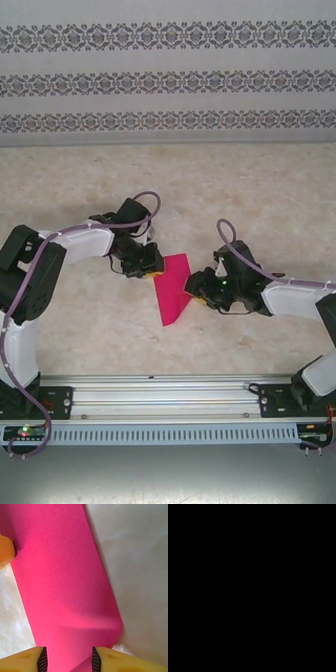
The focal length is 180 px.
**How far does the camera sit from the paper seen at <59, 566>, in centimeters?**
Approx. 11.5 cm.

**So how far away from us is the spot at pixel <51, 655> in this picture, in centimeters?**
Approx. 15.2 cm.

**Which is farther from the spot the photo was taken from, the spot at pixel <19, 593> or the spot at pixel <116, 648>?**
The spot at pixel <19, 593>.

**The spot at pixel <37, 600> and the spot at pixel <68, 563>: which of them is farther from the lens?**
The spot at pixel <37, 600>.

